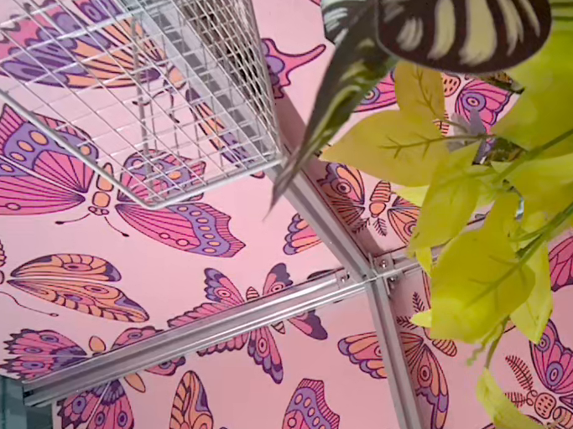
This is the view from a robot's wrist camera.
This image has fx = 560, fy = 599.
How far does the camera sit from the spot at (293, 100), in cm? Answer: The spot at (293, 100) sits about 59.7 cm away.
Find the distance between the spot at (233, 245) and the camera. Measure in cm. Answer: Approximately 79.7 cm.
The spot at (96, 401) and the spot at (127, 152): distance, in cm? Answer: Close to 51.6 cm.
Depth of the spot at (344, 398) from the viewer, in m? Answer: 0.842 m from the camera.
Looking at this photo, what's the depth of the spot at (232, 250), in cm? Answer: That's 80.6 cm.
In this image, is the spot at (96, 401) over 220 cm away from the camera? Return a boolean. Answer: false
